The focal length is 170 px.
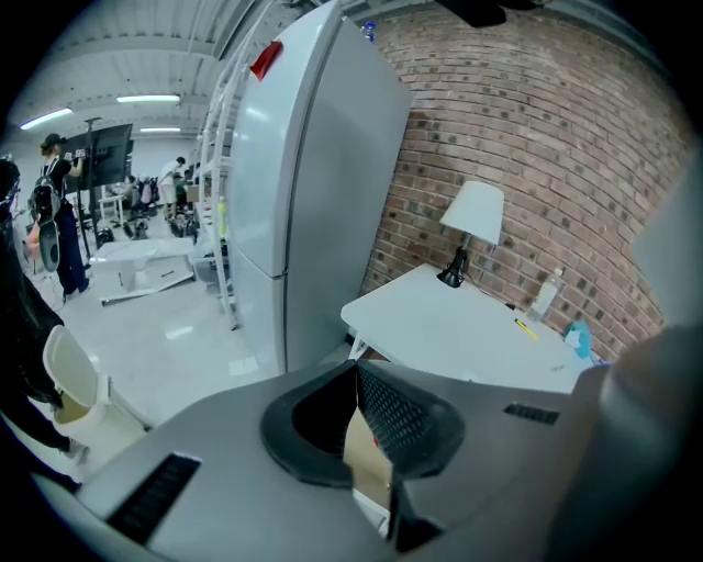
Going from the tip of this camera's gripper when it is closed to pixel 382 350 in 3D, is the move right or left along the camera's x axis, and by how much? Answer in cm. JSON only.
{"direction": "right", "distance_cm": 3.3}

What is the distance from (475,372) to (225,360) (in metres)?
1.151

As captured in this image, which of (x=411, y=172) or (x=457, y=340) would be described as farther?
(x=411, y=172)

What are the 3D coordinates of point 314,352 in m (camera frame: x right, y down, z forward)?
(-0.226, 0.403, 0.860)

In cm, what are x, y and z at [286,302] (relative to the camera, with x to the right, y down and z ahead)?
(-23.5, 7.7, 53.5)

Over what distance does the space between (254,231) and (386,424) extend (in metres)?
0.546

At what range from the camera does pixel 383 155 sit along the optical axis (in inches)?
22.32

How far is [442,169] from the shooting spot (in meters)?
0.600

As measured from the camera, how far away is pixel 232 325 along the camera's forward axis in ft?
3.142

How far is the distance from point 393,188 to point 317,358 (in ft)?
3.332

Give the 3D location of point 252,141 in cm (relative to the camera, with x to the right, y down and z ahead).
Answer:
(-31.7, -42.4, 37.4)

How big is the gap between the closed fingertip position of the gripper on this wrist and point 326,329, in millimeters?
783

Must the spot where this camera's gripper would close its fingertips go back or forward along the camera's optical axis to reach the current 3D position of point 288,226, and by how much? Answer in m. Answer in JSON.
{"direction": "forward", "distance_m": 0.308}

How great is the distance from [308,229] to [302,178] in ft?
0.484

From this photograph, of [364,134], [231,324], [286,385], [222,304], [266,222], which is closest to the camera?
[286,385]

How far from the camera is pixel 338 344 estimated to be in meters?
1.058

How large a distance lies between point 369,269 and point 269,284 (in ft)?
1.986

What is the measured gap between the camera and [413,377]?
7.8 centimetres

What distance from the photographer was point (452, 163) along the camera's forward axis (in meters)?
0.566

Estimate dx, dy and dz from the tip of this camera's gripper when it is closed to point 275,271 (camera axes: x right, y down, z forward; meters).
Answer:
(-0.233, -0.075, 0.329)

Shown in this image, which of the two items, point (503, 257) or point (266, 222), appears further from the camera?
point (503, 257)

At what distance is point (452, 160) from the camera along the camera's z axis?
56.3cm

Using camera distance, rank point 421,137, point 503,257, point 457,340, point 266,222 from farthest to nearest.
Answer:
point 421,137
point 503,257
point 266,222
point 457,340

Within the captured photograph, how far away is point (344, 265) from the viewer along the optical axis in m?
0.710

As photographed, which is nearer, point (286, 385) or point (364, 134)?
point (286, 385)

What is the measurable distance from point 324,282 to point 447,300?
44.5cm

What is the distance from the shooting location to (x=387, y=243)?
2.798ft
